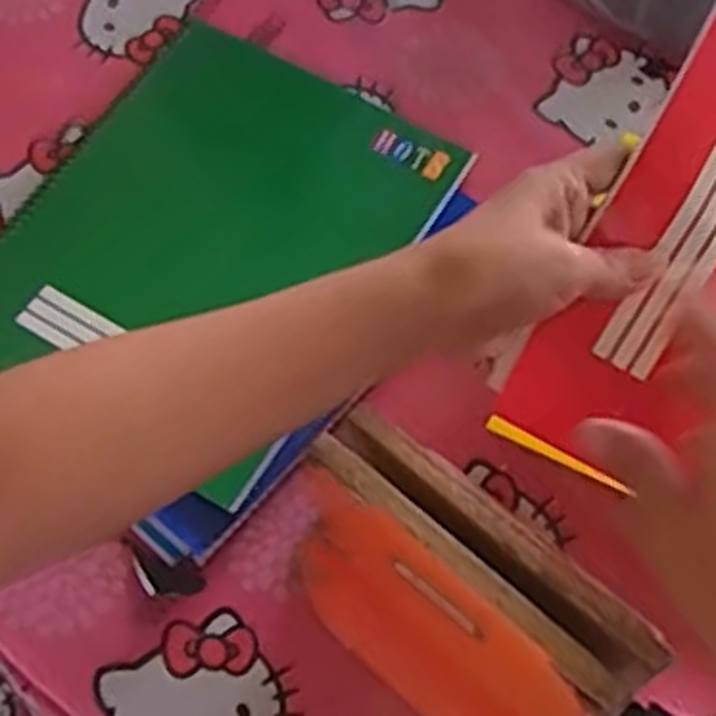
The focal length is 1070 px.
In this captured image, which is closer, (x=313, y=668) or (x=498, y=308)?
(x=498, y=308)

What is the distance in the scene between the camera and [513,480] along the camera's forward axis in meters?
0.548

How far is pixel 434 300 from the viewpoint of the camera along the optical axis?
1.381 feet

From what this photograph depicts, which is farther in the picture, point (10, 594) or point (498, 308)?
point (10, 594)

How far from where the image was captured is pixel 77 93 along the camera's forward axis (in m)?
0.654

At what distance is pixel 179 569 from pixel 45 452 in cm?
15.3

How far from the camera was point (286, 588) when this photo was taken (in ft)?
1.726

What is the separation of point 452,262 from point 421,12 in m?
0.332

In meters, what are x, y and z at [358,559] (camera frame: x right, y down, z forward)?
(0.000, 0.095, 0.511)

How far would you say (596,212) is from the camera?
458mm

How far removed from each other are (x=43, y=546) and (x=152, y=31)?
0.394 m

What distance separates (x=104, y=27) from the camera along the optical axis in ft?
2.246

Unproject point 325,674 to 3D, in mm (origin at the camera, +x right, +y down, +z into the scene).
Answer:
(-15, 148, 506)

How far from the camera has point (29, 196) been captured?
0.603 m

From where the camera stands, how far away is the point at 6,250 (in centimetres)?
58.2

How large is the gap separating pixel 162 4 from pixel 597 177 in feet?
1.195

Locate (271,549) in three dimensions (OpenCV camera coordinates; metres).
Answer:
(-0.043, 0.095, 0.533)

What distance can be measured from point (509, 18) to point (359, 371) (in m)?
0.351

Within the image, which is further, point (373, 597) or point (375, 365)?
point (373, 597)

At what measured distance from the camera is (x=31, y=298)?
574mm

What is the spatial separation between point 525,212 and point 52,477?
0.210 meters
